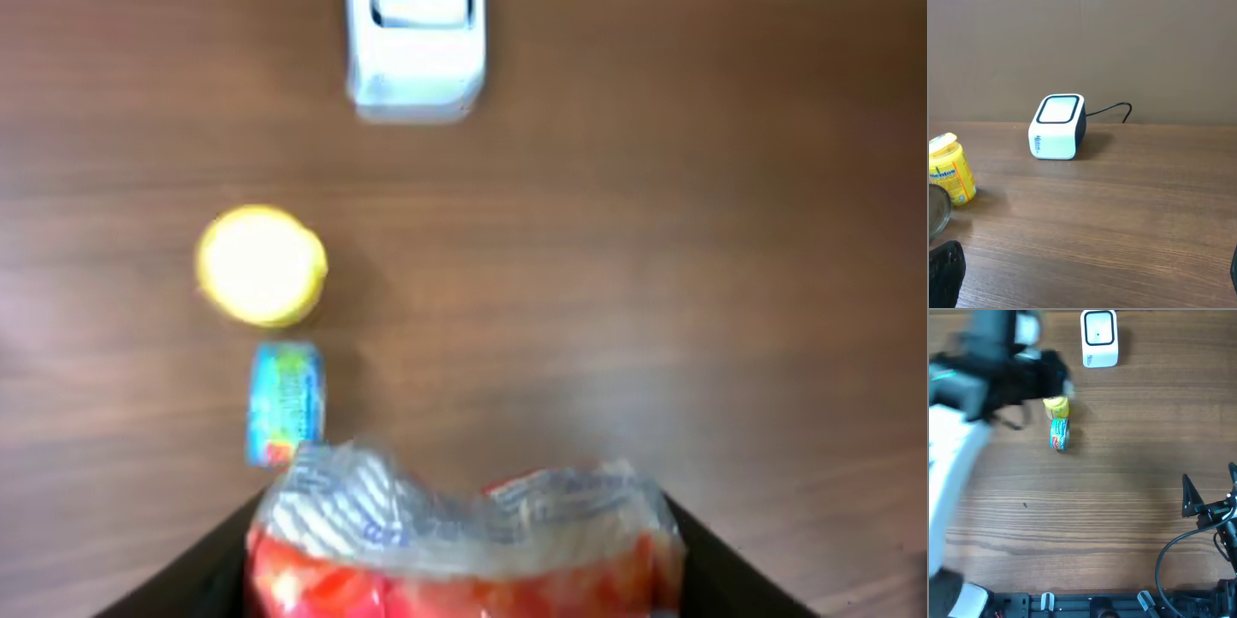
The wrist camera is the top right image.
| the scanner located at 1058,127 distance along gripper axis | 0.400 m. |
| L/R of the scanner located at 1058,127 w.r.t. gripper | Left. |
